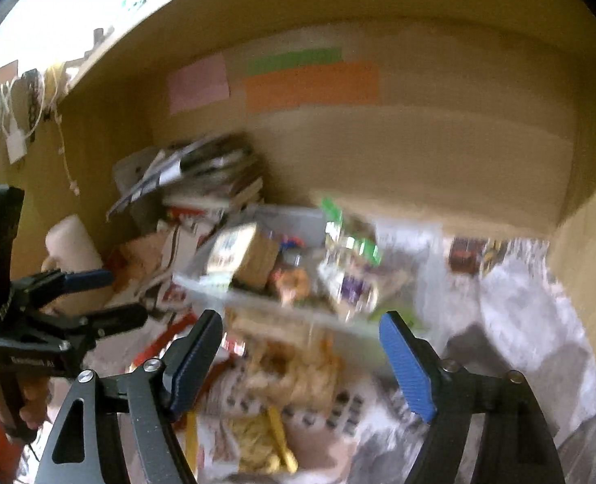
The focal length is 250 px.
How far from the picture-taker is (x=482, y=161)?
10.46 inches

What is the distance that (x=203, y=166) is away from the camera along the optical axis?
0.328 metres

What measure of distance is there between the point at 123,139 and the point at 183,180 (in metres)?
0.216

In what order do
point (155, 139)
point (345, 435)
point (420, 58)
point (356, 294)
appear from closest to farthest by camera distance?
point (345, 435)
point (356, 294)
point (420, 58)
point (155, 139)

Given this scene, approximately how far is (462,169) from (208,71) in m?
0.430

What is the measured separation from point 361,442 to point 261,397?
0.291ft

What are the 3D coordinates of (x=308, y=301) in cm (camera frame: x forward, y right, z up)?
(23.2, 1.0, -5.6)

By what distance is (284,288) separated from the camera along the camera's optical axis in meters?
0.237

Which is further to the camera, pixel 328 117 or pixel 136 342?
pixel 328 117

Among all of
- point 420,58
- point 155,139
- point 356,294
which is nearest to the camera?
point 356,294

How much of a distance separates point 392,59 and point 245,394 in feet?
1.348

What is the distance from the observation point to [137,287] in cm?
34.0

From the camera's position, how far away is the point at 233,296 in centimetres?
20.4

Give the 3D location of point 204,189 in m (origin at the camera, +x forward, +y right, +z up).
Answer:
(0.344, -0.137, 0.078)

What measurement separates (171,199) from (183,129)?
0.149 m

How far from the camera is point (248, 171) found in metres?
0.376

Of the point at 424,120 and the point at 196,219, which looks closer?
the point at 424,120

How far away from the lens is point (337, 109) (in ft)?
1.033

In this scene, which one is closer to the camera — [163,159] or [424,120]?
[424,120]

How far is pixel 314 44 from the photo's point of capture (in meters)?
0.266

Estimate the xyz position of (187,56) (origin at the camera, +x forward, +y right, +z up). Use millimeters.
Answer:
(312, -190, 321)

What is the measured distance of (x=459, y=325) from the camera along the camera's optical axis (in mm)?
219

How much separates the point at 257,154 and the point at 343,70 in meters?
0.196
